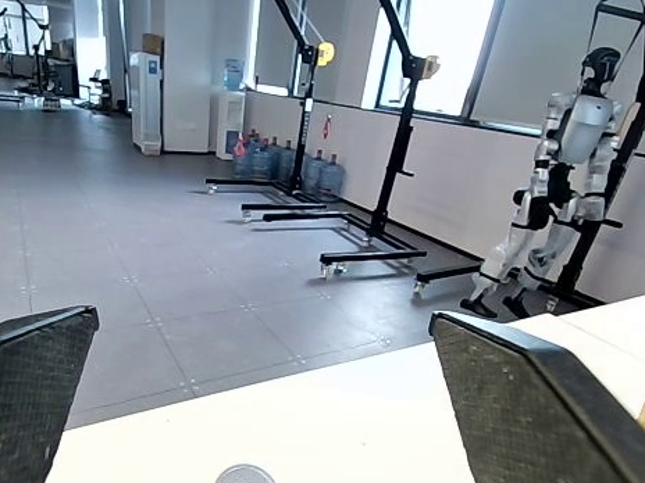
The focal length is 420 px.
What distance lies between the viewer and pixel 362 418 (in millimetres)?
475

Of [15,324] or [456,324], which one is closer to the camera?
[15,324]

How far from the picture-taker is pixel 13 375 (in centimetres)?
6.4

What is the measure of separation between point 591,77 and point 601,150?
0.317 meters

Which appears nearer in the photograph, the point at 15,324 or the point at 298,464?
the point at 15,324

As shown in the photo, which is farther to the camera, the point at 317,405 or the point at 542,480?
the point at 317,405

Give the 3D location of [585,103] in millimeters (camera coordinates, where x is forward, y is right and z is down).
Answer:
(1876, 1031, -536)

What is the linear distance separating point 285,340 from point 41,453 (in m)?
1.901

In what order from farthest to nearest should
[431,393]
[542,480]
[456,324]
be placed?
[431,393] → [456,324] → [542,480]

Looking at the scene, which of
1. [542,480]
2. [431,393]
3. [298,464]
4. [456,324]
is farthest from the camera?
[431,393]

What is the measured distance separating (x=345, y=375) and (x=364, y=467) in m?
0.143

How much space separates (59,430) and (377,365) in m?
0.535

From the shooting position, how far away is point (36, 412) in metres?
0.070

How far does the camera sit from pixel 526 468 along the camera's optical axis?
6.9 centimetres

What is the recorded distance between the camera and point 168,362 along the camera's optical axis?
163.2cm

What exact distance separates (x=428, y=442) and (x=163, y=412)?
0.960 ft

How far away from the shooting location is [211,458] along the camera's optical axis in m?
0.384

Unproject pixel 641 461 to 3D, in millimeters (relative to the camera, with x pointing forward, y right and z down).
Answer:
(56, 41, 28)

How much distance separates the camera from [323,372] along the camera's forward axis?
0.543 metres

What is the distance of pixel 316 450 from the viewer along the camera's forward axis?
1.374 feet

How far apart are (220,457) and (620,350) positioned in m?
0.679

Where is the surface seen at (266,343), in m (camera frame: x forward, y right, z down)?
(1.870, -0.256, 0.467)

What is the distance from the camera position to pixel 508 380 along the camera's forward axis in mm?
74
